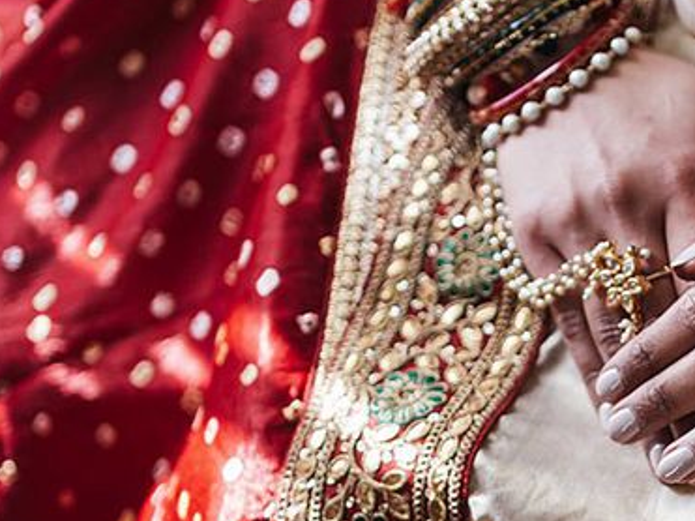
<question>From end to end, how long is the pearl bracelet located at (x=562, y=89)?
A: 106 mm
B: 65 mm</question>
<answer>B</answer>
